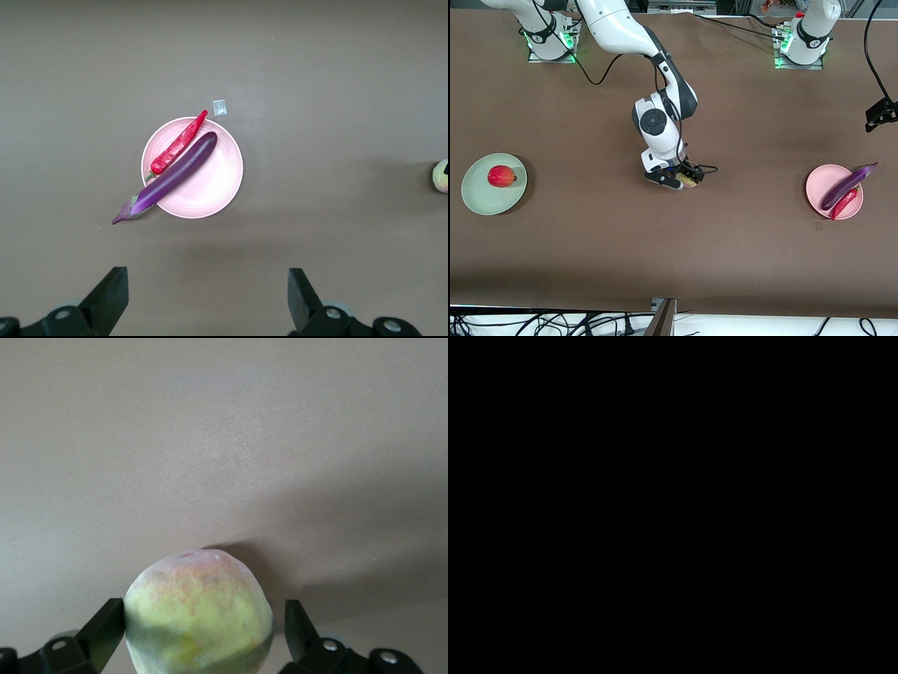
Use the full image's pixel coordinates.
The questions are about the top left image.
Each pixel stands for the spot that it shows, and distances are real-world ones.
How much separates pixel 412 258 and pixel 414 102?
1.047ft

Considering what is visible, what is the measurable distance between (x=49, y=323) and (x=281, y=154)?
49.2 centimetres

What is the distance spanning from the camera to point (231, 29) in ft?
1.76

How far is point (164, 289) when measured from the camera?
565 millimetres

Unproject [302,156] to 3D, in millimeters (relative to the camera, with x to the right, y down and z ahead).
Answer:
(155, -28, 549)

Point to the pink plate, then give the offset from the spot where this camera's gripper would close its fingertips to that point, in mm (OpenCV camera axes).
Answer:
(213, 185), offset (-14, -33, 380)

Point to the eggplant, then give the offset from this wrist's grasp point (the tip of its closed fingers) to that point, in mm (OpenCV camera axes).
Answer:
(175, 175), offset (-82, -54, 332)

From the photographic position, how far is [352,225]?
0.56 m

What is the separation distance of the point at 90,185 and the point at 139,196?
136 mm

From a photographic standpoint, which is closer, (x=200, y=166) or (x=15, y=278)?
(x=200, y=166)

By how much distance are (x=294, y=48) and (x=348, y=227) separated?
38.1 centimetres

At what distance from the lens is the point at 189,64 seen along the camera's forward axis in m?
0.54

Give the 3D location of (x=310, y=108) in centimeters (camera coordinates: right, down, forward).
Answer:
(16.9, -12.6, 54.4)

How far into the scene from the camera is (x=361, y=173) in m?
0.55

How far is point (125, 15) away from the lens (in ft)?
1.76

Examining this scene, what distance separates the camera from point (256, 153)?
549 mm

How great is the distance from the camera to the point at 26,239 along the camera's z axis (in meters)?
0.56
